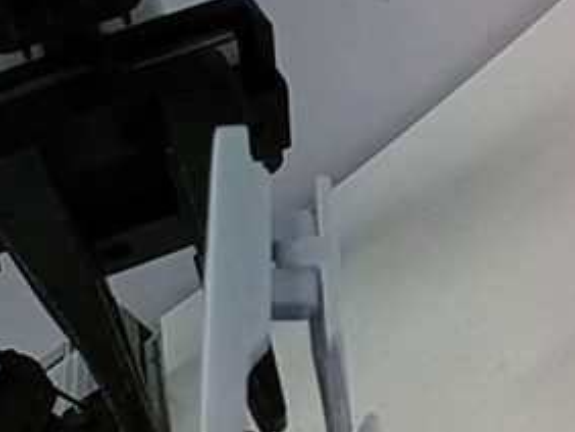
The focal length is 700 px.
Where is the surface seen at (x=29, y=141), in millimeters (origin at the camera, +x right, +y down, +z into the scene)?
(-61, -17, 158)

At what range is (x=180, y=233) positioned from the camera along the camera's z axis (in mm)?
206

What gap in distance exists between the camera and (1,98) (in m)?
0.164

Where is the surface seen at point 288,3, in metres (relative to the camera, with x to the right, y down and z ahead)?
(0.003, -0.190, 0.607)

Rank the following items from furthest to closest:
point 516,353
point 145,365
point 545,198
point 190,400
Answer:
point 145,365
point 190,400
point 545,198
point 516,353

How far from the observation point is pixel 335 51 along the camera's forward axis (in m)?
0.640

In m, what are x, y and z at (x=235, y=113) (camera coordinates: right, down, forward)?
(-0.013, -0.025, 0.169)

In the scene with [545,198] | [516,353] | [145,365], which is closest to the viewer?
[516,353]

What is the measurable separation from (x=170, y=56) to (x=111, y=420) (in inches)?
19.89

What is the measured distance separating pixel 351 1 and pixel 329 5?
22 mm

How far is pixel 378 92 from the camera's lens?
672 millimetres

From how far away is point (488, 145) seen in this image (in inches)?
22.72

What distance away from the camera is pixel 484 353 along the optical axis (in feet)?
1.461

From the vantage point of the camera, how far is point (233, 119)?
0.169 m

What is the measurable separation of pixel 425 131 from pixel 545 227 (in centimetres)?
19.9

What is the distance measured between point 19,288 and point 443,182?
42.1 cm

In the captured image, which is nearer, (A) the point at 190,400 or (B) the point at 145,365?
(A) the point at 190,400

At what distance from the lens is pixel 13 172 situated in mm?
153

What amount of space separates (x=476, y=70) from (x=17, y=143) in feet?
1.984

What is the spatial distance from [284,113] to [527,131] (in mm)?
402

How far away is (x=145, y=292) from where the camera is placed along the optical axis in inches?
27.95

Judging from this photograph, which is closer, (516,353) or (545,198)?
(516,353)
